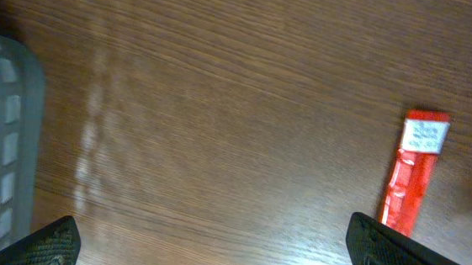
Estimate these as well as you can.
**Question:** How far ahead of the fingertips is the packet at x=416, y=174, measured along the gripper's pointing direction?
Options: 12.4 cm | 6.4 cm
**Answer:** 12.4 cm

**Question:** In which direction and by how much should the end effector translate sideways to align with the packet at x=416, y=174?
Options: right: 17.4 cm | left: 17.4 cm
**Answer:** right: 17.4 cm

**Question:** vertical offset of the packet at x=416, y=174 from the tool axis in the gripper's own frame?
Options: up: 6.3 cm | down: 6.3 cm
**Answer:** down: 6.3 cm

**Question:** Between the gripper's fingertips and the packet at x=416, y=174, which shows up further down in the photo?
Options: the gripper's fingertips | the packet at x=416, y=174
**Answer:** the gripper's fingertips

